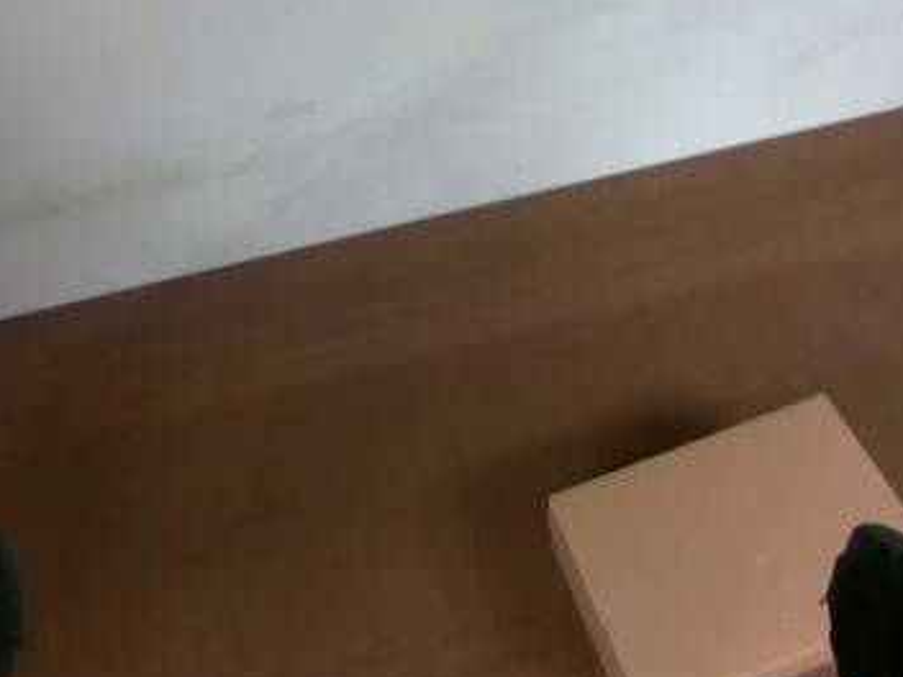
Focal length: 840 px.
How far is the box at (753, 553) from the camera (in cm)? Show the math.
Physical span ~ 20.1 cm
Edges: (585, 620), (896, 498)
Apparent span = sqrt((896 - 585)**2 + (620 - 498)**2) = 334 px
Depth = focal length * physical span / apparent span = 840 * 20.1 / 334 = 50.6 cm
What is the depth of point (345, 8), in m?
0.624
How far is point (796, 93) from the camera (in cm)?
77.5
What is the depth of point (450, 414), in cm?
69.3
